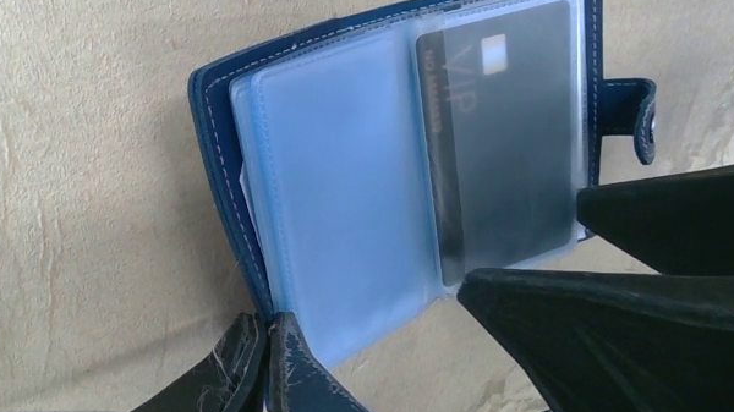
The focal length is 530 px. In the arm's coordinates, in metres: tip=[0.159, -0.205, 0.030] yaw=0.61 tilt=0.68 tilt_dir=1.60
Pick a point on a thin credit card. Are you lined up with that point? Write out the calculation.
Thin credit card: at (496, 61)
Going straight down, the gripper lands at: (244, 297)
Gap right in the picture ≈ 0.076 m
Gap up in the picture ≈ 0.072 m
Picture right, in the arm's axes = (cos(yaw), sin(yaw)) = (cos(0.61), sin(0.61)) = (0.820, 0.573)
Picture up, in the arm's axes = (-sin(yaw), cos(yaw)) = (-0.573, 0.820)
Move = gap right × picture right + gap up × picture up = 0.076 × (0.820, 0.573) + 0.072 × (-0.573, 0.820) = (0.021, 0.103) m
Target = tip + move = (0.159, -0.205) + (0.021, 0.103) = (0.180, -0.102) m
Distance to move = √(0.021² + 0.103²) = 0.105 m
Lined up (within 0.02 m)? 0.105 ≥ 0.02, so no
